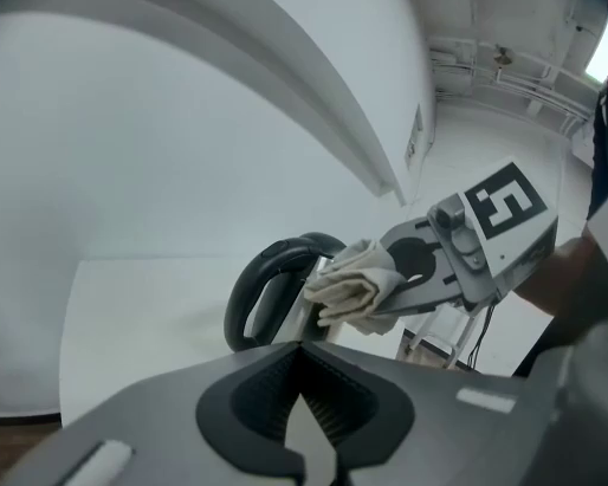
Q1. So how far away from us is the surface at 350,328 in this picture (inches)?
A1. Approximately 17.5 inches

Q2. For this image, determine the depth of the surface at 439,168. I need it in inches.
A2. Approximately 67.2 inches

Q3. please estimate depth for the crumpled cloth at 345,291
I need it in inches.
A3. Approximately 5.9 inches

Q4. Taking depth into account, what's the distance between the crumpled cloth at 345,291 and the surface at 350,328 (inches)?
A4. Approximately 14.2 inches

